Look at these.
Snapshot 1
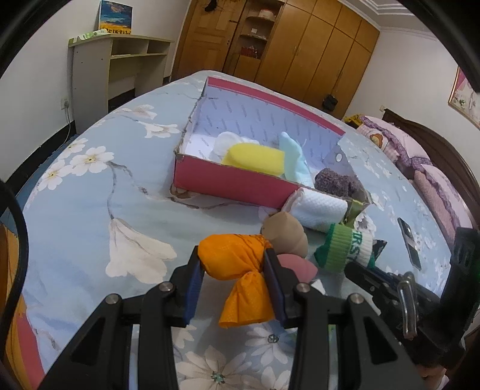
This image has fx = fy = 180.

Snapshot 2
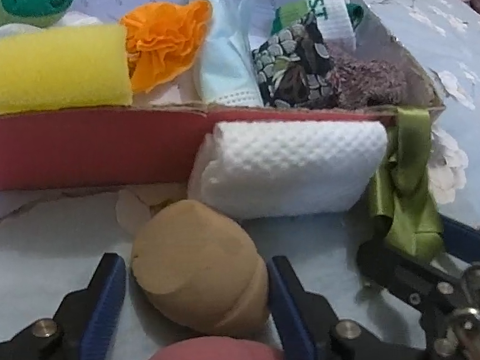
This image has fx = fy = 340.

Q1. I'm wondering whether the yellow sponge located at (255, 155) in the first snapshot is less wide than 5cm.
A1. Yes.

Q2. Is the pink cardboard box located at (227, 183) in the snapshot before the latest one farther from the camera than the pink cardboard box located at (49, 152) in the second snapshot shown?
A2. Yes.

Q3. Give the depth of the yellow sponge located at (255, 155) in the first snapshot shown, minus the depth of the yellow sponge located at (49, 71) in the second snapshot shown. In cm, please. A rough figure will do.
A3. 8

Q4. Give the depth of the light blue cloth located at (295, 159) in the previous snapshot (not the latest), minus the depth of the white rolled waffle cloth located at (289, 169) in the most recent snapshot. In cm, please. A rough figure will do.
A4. 11

